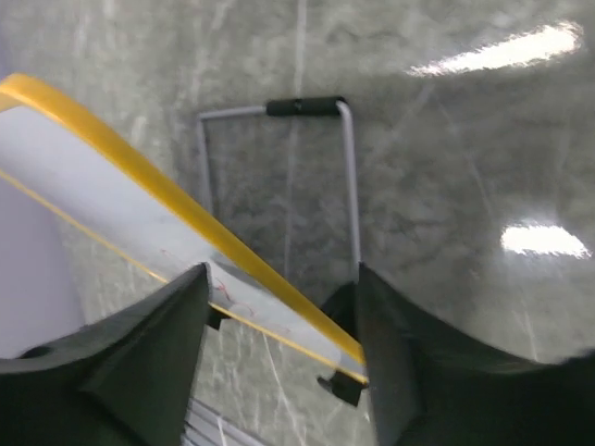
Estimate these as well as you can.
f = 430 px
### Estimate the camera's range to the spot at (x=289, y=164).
269 mm

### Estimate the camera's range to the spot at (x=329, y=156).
243 mm

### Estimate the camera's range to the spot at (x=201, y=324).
135 mm

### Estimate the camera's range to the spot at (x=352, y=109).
222 mm

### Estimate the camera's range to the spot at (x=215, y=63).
297 mm

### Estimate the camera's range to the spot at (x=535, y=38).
154 mm

